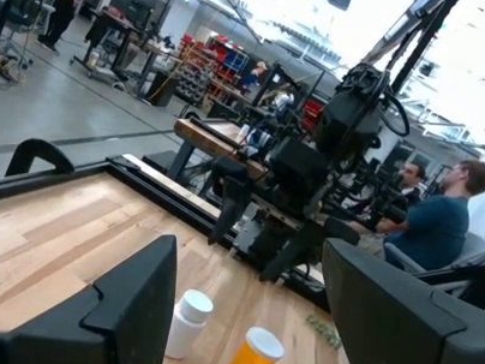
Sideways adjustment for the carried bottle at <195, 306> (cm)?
3.8 centimeters left, more or less.
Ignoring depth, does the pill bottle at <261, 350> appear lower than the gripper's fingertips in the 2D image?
Yes.
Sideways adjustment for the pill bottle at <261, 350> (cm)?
3.3 centimeters right, more or less.
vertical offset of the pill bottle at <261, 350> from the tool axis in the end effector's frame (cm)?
Move the gripper 24.9 centimeters down.
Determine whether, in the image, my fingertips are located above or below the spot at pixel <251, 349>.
The fingertips appear above the spot at pixel <251, 349> in the image.
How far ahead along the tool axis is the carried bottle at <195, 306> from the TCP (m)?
Looks like 0.260 meters.
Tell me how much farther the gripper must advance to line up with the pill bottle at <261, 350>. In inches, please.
It's 9.4 inches.
